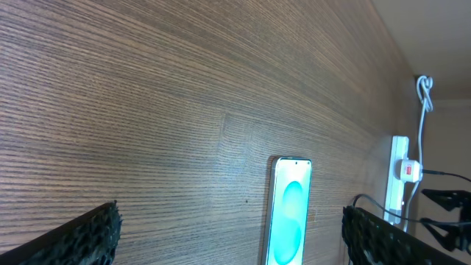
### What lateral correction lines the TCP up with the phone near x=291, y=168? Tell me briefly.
2.4 in to the right or so.

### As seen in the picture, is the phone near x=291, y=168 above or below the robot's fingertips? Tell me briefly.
The phone near x=291, y=168 appears above the robot's fingertips in the picture.

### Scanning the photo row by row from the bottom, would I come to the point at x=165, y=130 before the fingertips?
No.

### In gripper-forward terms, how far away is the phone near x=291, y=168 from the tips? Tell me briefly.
Estimated 5.9 in.

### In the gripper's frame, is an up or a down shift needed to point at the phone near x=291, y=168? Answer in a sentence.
It's down.

